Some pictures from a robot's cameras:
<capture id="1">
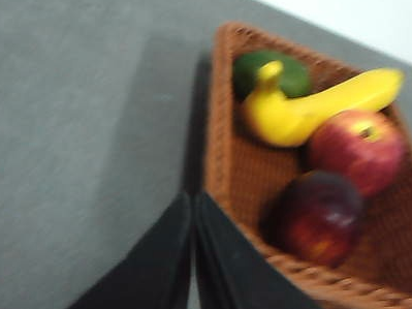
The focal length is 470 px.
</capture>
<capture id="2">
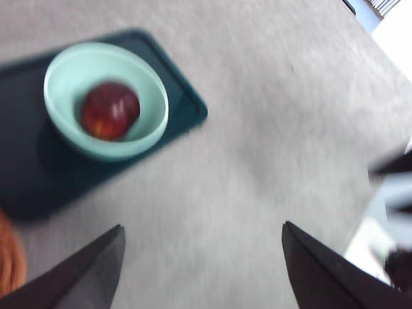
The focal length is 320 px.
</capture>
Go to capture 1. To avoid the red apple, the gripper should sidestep left.
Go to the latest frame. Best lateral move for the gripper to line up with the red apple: left.
